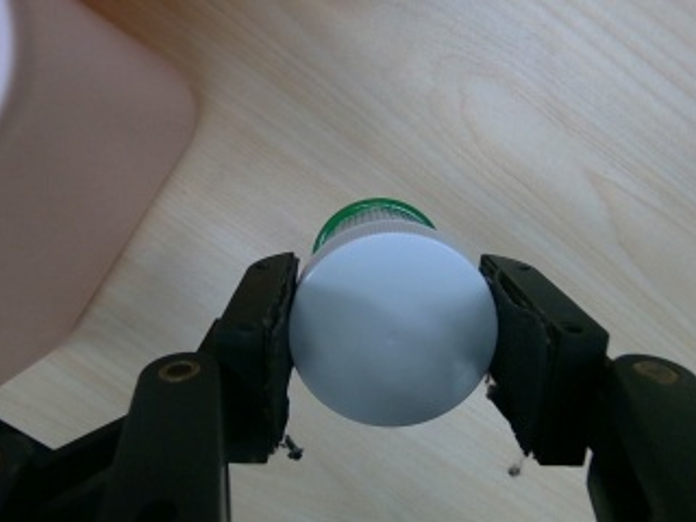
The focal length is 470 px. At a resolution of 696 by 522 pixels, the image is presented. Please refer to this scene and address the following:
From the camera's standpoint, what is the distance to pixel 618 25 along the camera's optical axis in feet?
0.653

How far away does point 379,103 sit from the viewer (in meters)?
0.204

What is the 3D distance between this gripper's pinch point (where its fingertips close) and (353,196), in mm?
106

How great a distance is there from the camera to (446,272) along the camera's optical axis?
8.0 cm

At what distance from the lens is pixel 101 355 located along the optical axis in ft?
0.737

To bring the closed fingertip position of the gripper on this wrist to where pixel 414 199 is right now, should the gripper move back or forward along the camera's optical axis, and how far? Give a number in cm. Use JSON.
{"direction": "forward", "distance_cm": 10.0}

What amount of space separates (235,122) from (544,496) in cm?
23.7

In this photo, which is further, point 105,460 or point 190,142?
point 190,142

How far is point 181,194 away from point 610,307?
0.205 meters

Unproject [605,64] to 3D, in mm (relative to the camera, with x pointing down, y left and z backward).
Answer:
(-84, -111, -202)

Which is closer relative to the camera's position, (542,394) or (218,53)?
(542,394)

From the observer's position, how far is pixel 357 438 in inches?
9.21

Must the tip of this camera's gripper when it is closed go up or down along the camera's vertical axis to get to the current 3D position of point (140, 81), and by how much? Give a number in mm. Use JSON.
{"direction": "up", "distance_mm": 61}

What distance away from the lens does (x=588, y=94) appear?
20.5 cm

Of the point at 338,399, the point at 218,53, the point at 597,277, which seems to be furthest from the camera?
the point at 597,277

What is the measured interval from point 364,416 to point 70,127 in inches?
3.67

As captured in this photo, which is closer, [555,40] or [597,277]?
[555,40]

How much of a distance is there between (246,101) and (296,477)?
0.600ft

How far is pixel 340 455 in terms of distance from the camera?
0.236 metres

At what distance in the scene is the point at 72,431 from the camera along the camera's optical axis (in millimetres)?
232

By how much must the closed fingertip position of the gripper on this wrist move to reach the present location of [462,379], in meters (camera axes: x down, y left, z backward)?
(0.013, -0.012, 0.028)

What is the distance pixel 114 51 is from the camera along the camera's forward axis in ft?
0.399

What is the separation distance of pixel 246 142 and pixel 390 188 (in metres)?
0.066

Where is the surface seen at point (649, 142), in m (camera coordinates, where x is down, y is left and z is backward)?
(-0.053, -0.134, -0.209)

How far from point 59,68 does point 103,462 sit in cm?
7.8

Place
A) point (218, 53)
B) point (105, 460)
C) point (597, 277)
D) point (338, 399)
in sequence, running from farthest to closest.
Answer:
point (597, 277)
point (218, 53)
point (338, 399)
point (105, 460)

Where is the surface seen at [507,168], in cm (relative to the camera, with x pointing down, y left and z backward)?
(-4.1, -7.1, -21.1)
